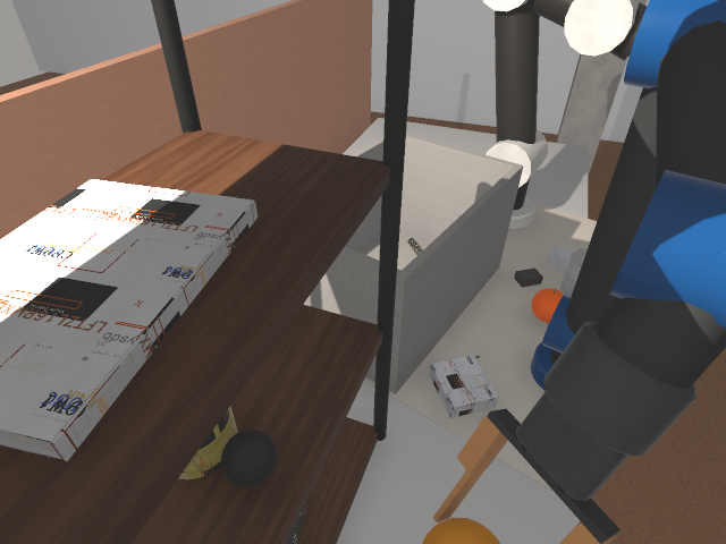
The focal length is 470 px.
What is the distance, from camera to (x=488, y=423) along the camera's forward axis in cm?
35.7

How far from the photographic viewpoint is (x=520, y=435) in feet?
1.094

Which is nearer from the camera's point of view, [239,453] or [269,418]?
[239,453]

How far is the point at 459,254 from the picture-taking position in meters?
0.691

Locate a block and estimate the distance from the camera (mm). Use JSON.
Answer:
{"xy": [528, 277], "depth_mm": 881}

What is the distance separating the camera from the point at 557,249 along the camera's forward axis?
92.3 centimetres

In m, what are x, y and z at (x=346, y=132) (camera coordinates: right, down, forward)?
(-0.050, -0.427, 1.426)

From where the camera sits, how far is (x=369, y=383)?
70.5 centimetres

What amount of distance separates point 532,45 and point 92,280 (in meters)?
0.869

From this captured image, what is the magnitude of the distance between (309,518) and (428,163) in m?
0.634

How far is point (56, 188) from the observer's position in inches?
22.60

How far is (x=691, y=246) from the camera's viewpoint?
0.778 ft

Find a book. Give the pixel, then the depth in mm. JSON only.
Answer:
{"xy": [99, 299], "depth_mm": 234}

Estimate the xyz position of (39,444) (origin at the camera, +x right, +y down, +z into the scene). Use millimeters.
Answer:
(-126, 67, 182)

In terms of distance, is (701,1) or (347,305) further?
(347,305)

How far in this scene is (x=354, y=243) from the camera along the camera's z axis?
925 mm

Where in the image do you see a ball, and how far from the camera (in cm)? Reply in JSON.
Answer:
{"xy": [248, 458], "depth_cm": 34.6}

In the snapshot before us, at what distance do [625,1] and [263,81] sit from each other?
0.646 m

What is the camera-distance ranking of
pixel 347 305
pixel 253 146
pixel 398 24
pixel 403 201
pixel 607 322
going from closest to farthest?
pixel 607 322
pixel 398 24
pixel 253 146
pixel 347 305
pixel 403 201

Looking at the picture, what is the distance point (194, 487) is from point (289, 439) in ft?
0.269

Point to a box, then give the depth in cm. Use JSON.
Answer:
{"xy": [463, 385], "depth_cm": 66.9}
